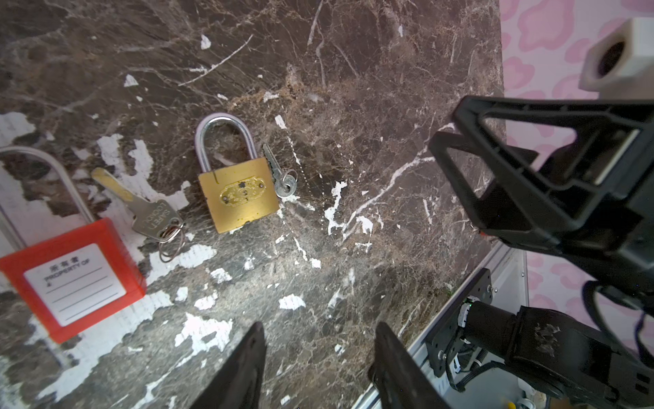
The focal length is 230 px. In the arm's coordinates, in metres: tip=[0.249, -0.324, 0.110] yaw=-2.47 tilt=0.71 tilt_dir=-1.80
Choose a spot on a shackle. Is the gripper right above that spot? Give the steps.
Shackle: at (219, 118)
Spot straight below the gripper: (242, 269)
Error right in the picture ≈ -0.018 m
Error up in the picture ≈ 0.101 m
Picture right, in the arm's axes = (cos(yaw), sin(yaw)) = (cos(-2.47), sin(-2.47)) = (-0.783, -0.622)
Picture up, in the arm's axes = (-sin(yaw), cos(yaw)) = (0.622, -0.783)
Move = error right × picture right + error up × picture up = -0.018 × (-0.783, -0.622) + 0.101 × (0.622, -0.783) = (0.077, -0.068) m
New position = tip + move = (0.249, -0.324) + (0.077, -0.068) = (0.326, -0.392) m
Distance to move = √(0.077² + (-0.068)²) = 0.103 m
Lined up (within 0.02 m)? 0.103 ≥ 0.02, so no
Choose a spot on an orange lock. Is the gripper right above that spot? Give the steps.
Orange lock: at (76, 277)
Spot straight below the gripper: (242, 269)
Error right in the picture ≈ -0.087 m
Error up in the picture ≈ 0.016 m (measured in the arm's xy plane; from this camera angle, the point appears below the landing spot)
Picture right, in the arm's axes = (cos(yaw), sin(yaw)) = (cos(-2.47), sin(-2.47)) = (-0.783, -0.622)
Picture up, in the arm's axes = (-sin(yaw), cos(yaw)) = (0.622, -0.783)
Move = error right × picture right + error up × picture up = -0.087 × (-0.783, -0.622) + 0.016 × (0.622, -0.783) = (0.078, 0.042) m
New position = tip + move = (0.249, -0.324) + (0.078, 0.042) = (0.327, -0.282) m
Distance to move = √(0.078² + 0.042²) = 0.089 m
Lined up (within 0.02 m)? 0.089 ≥ 0.02, so no
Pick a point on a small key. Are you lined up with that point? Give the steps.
Small key: at (157, 217)
Spot straight below the gripper: (242, 269)
Error right in the picture ≈ -0.052 m
Error up in the picture ≈ 0.040 m
Picture right, in the arm's axes = (cos(yaw), sin(yaw)) = (cos(-2.47), sin(-2.47)) = (-0.783, -0.622)
Picture up, in the arm's axes = (-sin(yaw), cos(yaw)) = (0.622, -0.783)
Move = error right × picture right + error up × picture up = -0.052 × (-0.783, -0.622) + 0.040 × (0.622, -0.783) = (0.066, 0.001) m
New position = tip + move = (0.249, -0.324) + (0.066, 0.001) = (0.315, -0.323) m
Distance to move = √(0.066² + 0.001²) = 0.066 m
Lined up (within 0.02 m)? 0.066 ≥ 0.02, so no
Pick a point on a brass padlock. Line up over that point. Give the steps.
Brass padlock: at (239, 186)
Spot straight below the gripper: (242, 269)
Error right in the picture ≈ -0.007 m
Error up in the picture ≈ 0.059 m
Picture right, in the arm's axes = (cos(yaw), sin(yaw)) = (cos(-2.47), sin(-2.47)) = (-0.783, -0.622)
Picture up, in the arm's axes = (-sin(yaw), cos(yaw)) = (0.622, -0.783)
Move = error right × picture right + error up × picture up = -0.007 × (-0.783, -0.622) + 0.059 × (0.622, -0.783) = (0.042, -0.042) m
New position = tip + move = (0.249, -0.324) + (0.042, -0.042) = (0.291, -0.366) m
Distance to move = √(0.042² + (-0.042)²) = 0.059 m
Lined up before moving (within 0.02 m)? 0.059 ≥ 0.02, so no
